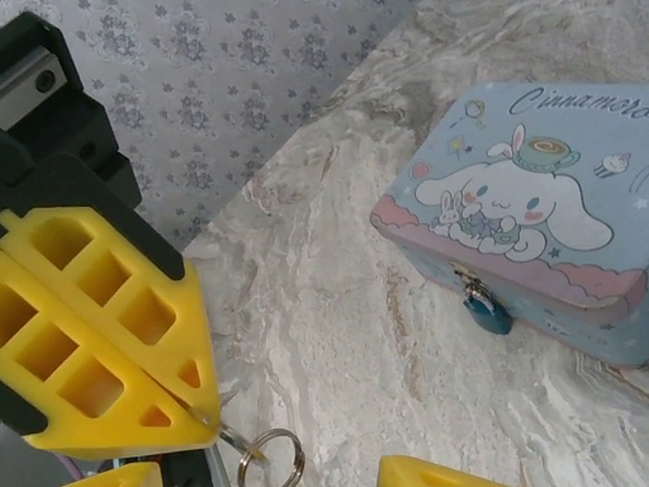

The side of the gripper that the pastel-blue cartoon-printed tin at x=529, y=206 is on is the right.
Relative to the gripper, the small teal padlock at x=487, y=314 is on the right.
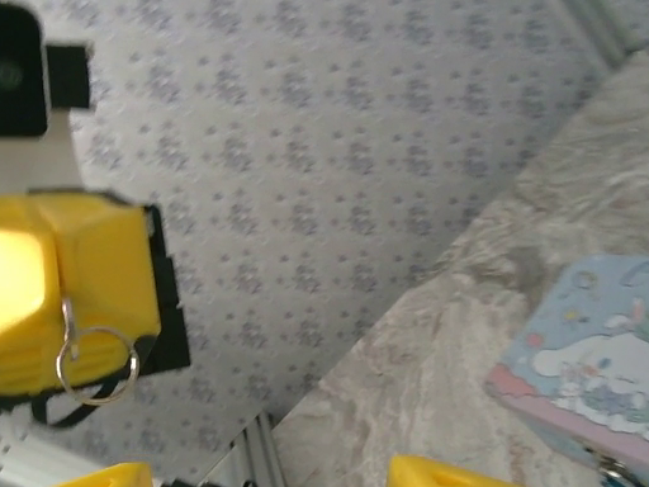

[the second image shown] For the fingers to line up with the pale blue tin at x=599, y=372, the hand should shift 197 mm right.
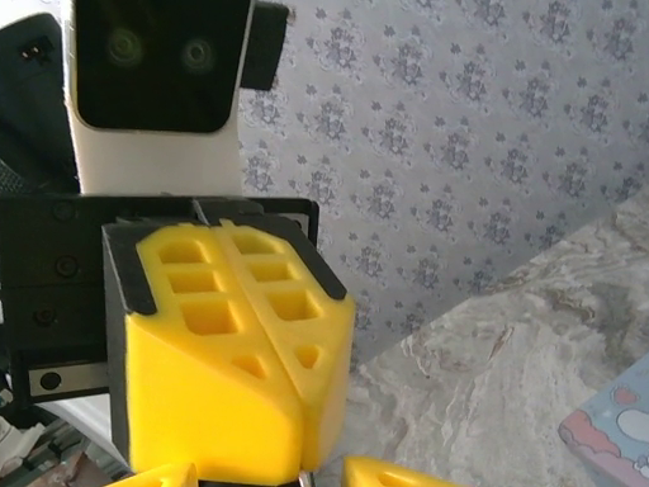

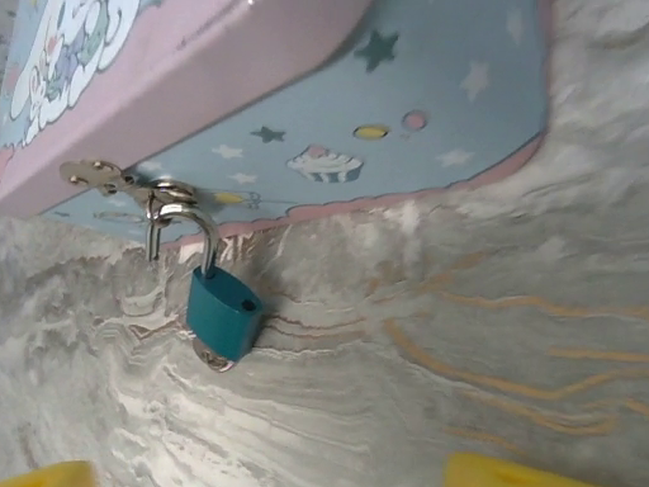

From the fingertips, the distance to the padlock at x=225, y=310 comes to 64 mm.
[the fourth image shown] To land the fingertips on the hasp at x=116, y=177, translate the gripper 38 mm left, 45 mm up and 56 mm forward.
